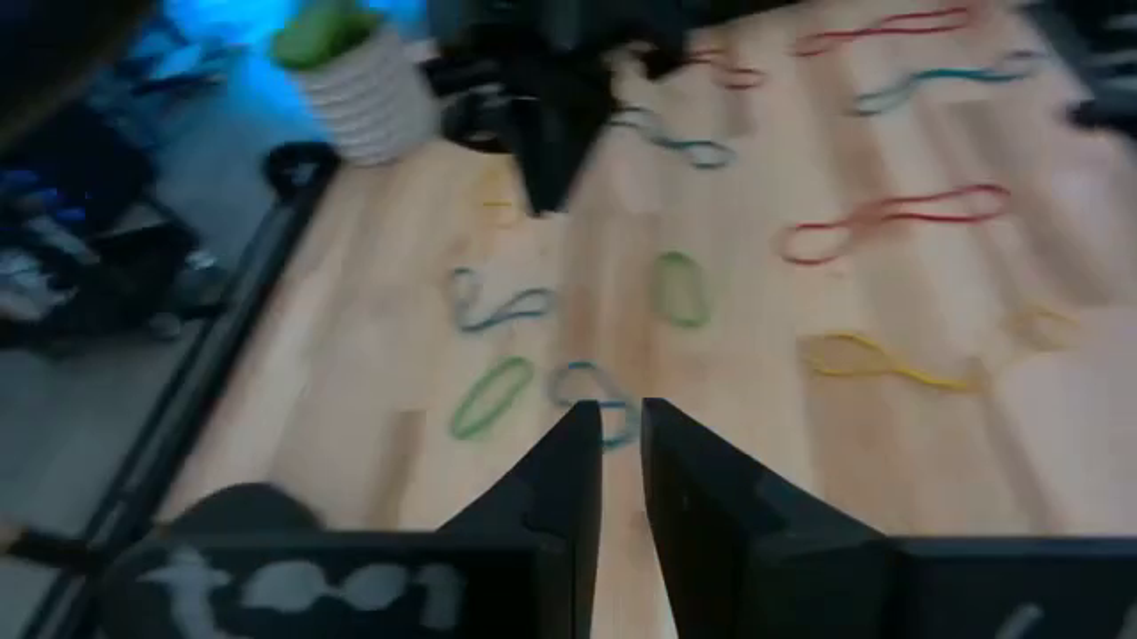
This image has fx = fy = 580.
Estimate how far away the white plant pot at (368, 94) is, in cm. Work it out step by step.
Physical size ≈ 12.2 cm
Edges: (325, 126), (418, 73)
Apparent size = √((418 - 325)² + (126 - 73)²) = 107 px
Distance from the camera = focal length × physical size / apparent size = 580 × 12.2 / 107 = 66.1 cm
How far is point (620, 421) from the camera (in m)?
0.38
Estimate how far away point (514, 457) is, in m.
0.39
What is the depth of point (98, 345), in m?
2.21
